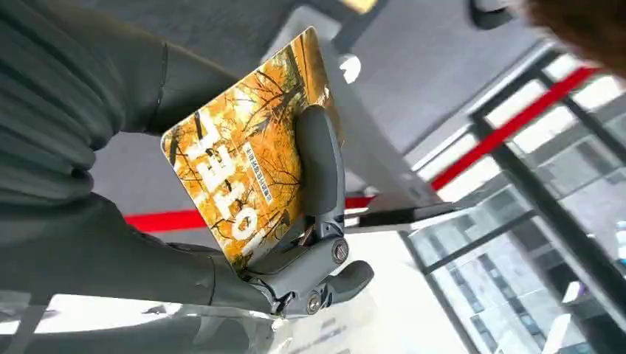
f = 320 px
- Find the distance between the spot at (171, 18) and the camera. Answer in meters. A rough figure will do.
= 1.25
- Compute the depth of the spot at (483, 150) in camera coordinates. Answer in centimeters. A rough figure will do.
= 142
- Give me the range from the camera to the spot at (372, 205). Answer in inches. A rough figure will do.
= 48
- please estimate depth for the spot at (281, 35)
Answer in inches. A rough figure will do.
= 61
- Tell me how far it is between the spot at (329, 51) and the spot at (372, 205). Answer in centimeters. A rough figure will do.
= 84
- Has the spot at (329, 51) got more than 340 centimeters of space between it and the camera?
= no
